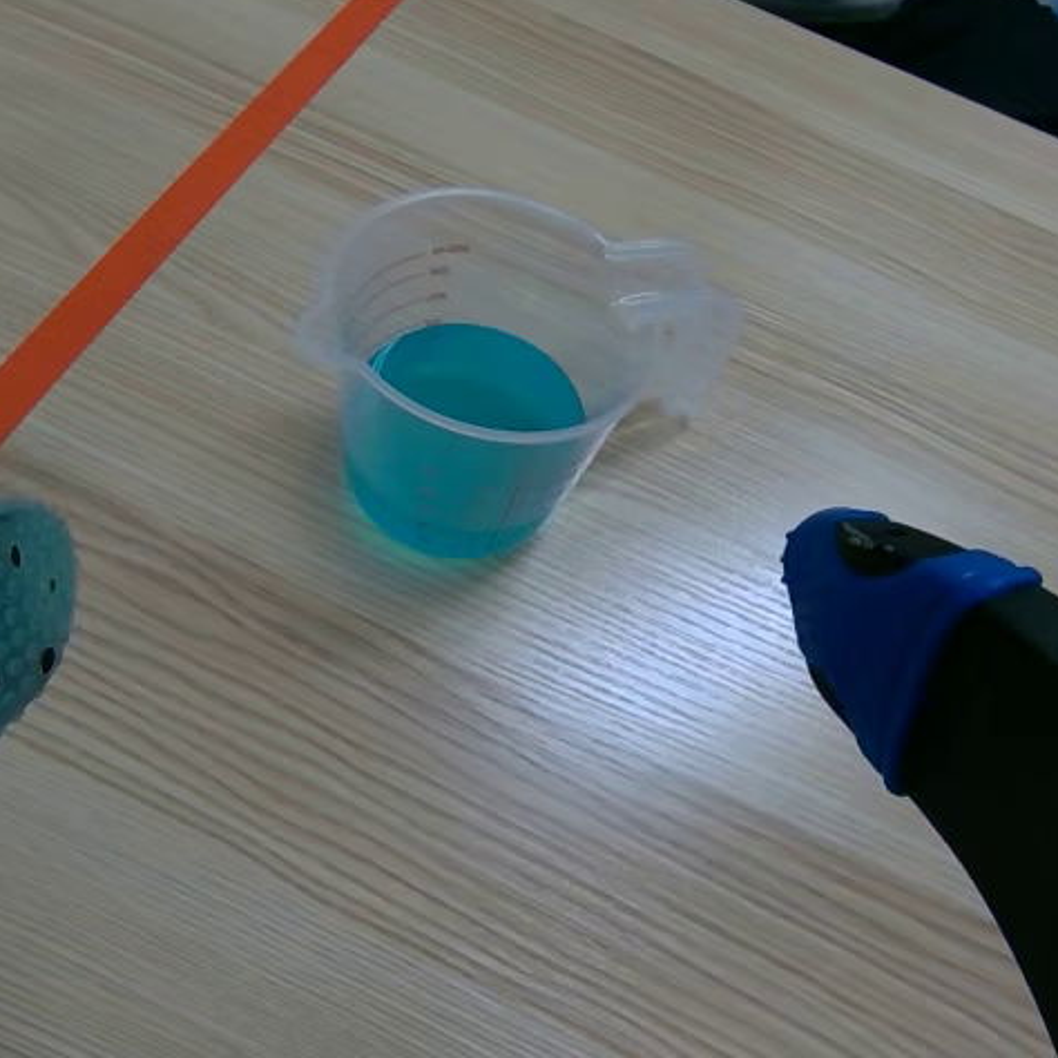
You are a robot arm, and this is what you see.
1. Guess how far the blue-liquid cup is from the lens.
Roughly 0.290 metres.
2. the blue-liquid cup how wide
Looks like 0.106 metres.
